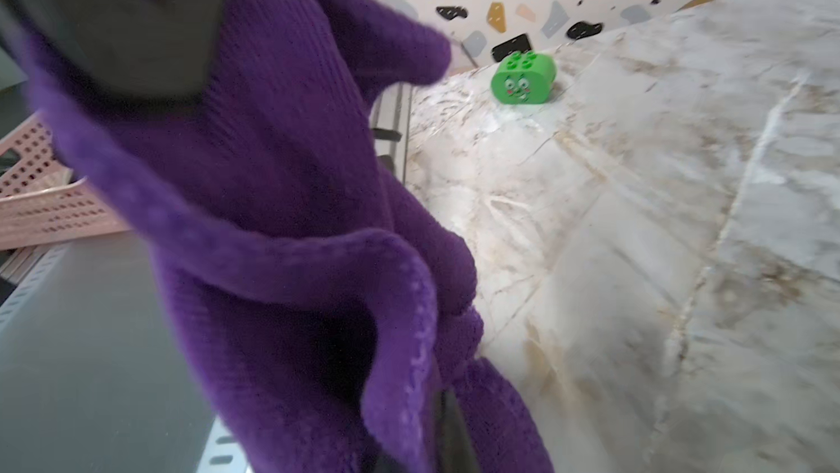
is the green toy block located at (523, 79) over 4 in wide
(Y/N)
N

